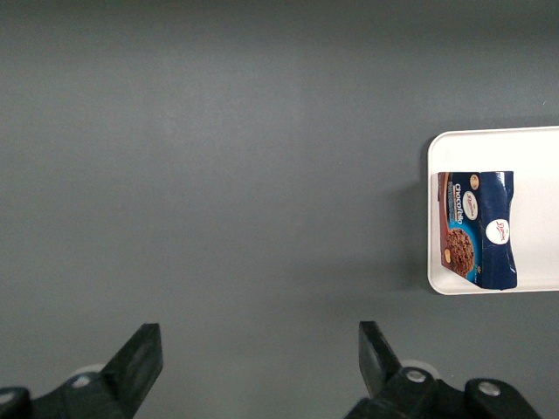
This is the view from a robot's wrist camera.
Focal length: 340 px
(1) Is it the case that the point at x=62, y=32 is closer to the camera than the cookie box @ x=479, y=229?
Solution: No
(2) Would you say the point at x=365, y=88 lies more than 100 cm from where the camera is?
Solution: No
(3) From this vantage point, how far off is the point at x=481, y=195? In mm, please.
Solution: 412 mm
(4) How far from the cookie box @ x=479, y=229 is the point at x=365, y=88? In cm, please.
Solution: 26.3 cm
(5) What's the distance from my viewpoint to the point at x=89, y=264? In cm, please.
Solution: 56.6 cm
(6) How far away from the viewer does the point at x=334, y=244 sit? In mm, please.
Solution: 560 mm
